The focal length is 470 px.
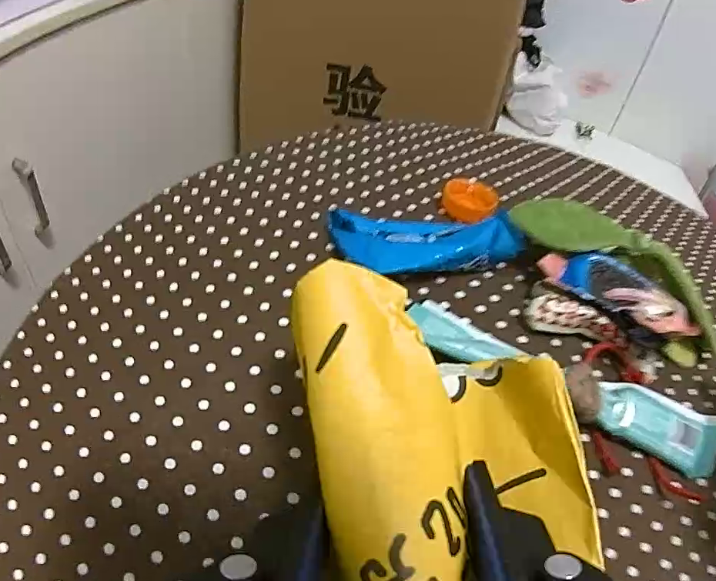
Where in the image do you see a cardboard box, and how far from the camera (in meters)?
(378,37), 0.681 meters

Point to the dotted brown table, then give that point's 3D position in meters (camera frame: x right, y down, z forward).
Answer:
(147, 337), at (-0.087, 0.017, 0.182)

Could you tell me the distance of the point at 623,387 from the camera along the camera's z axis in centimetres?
17.1

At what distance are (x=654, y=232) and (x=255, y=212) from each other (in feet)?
0.892

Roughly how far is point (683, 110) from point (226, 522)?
159.1cm

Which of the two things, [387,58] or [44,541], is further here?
[387,58]

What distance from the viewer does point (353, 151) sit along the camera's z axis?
300 mm

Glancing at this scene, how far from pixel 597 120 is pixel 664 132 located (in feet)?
0.742

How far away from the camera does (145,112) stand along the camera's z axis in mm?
612

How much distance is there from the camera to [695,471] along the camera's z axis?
0.154 metres

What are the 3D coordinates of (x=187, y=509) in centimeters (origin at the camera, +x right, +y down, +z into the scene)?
(-5.7, 6.9, 13.5)

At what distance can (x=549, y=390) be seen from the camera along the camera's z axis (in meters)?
0.118

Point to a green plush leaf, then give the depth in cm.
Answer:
(578, 225), 22.8 cm

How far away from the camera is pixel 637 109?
1211 mm

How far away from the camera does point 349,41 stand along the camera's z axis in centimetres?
69.8

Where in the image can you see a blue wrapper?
(424, 241)

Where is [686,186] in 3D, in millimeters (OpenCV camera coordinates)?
(969, -352, 1154)

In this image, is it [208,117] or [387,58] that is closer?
[387,58]

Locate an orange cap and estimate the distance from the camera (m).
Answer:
(470, 200), 0.257 m

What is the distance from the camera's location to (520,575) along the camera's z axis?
0.221 ft

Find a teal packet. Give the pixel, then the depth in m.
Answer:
(655, 422), 0.162 m

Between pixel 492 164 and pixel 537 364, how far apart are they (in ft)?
0.744
